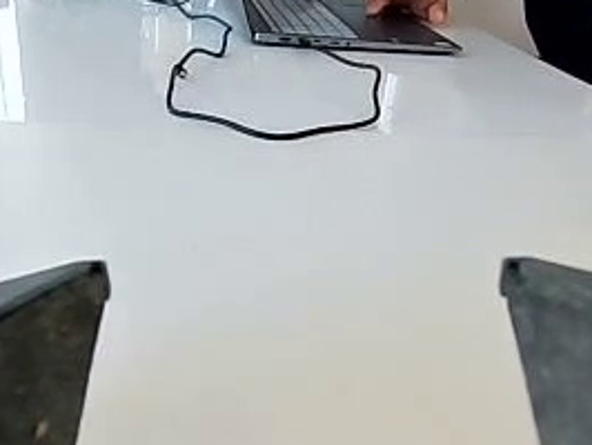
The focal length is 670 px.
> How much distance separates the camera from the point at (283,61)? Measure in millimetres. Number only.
673
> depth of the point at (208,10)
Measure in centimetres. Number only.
84.1
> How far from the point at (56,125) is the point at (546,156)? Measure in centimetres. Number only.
35.3
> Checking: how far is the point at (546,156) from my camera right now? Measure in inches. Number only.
19.9
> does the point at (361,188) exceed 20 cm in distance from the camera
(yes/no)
yes
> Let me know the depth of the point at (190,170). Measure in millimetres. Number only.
419
